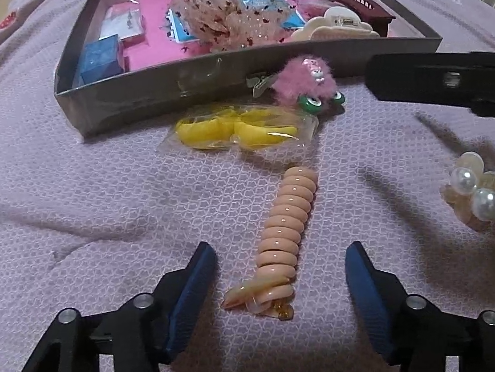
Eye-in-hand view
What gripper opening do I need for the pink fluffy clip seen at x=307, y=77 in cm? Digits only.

3.6

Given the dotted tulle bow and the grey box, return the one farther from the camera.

dotted tulle bow

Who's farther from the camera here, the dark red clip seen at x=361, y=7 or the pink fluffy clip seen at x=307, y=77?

dark red clip

